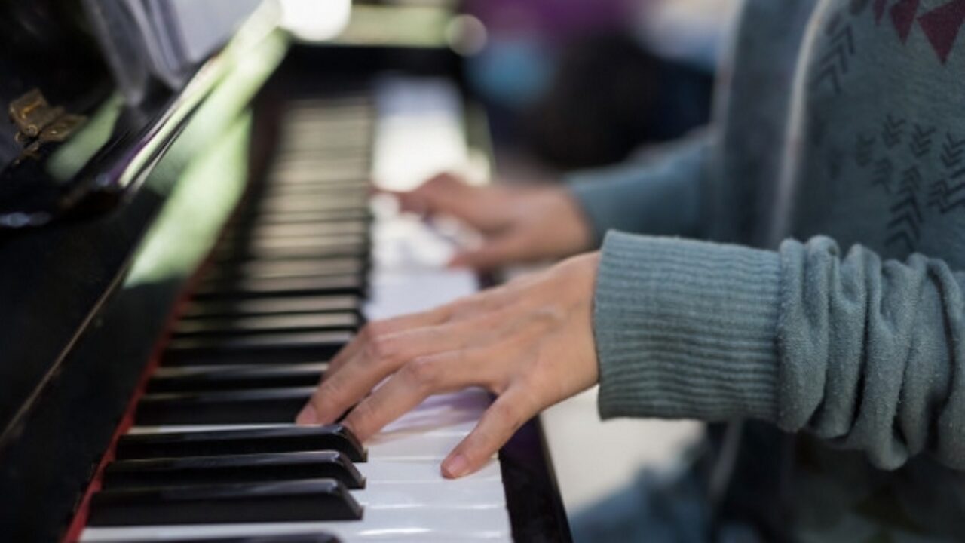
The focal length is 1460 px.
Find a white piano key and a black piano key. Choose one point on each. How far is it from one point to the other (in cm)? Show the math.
White piano key: pixel (344, 529), depth ≈ 50.4 cm
Black piano key: pixel (225, 504), depth ≈ 50.6 cm
Offset in the image plane ≈ 4.2 cm
Depth offset = 50.6 − 50.4 = 0.2 cm
Distance = √(offset in the image plane² + depth offset²) = √(4.2² + 0.2²) = 4.2 cm
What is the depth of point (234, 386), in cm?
59.6
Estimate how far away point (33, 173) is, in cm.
51.7
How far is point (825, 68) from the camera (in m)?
0.60
